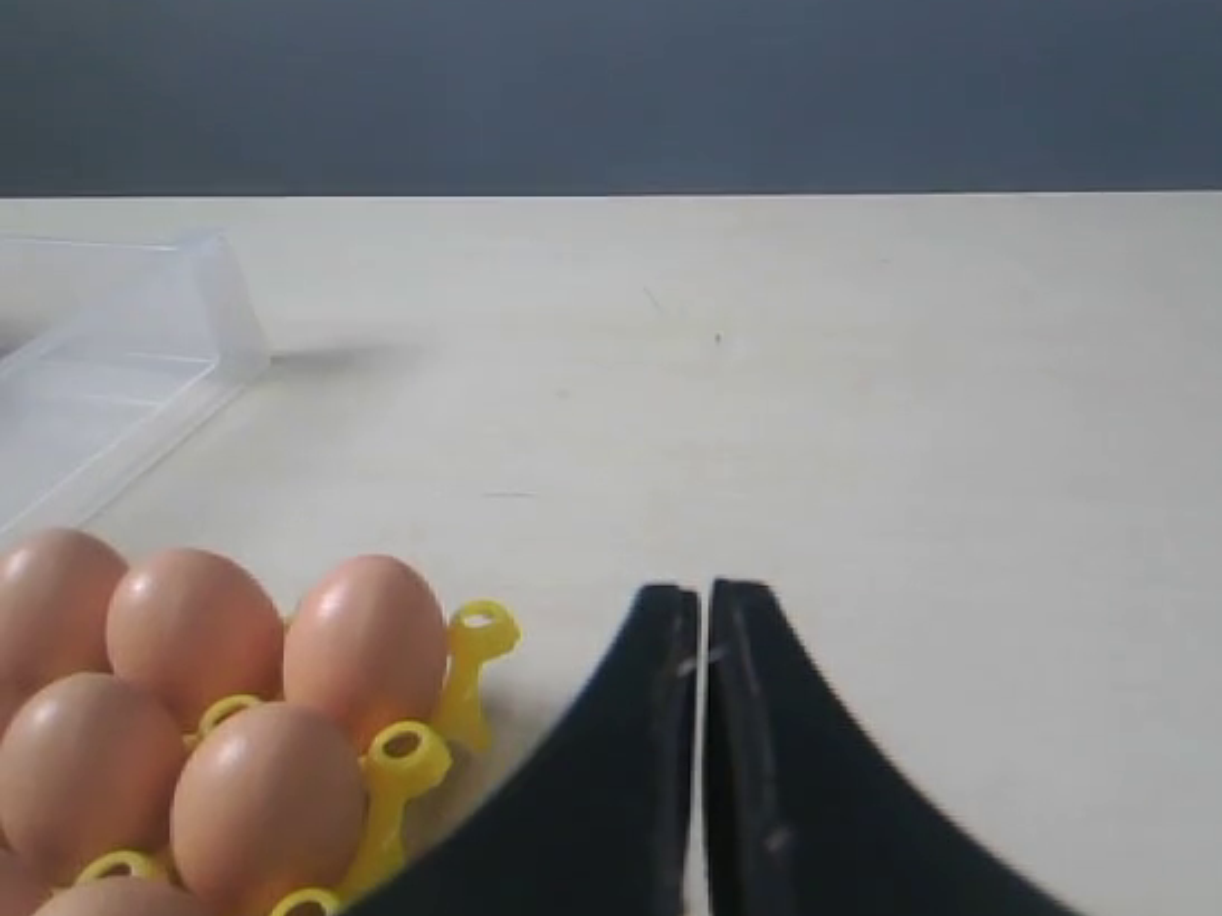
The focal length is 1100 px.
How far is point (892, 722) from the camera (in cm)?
32.4
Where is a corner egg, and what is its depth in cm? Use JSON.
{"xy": [365, 653], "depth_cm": 28.7}
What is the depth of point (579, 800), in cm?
7.5
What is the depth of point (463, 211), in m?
0.656
